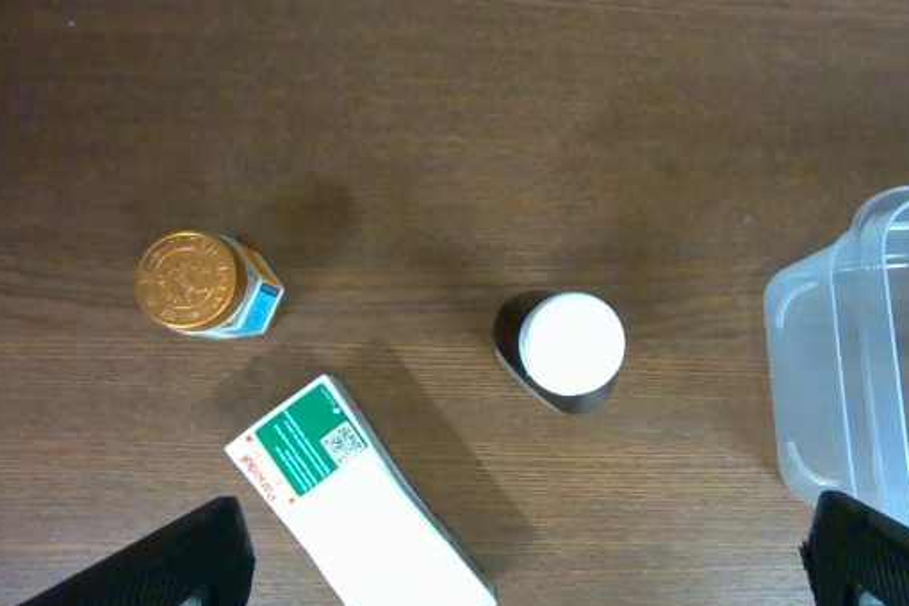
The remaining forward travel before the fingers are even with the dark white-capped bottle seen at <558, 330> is 3.0 inches.
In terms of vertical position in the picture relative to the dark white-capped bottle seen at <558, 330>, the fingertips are further down.
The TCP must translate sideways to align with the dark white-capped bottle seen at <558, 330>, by 0.3 inches right.
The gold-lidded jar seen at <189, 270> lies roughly 7.5 inches from the fingertips.
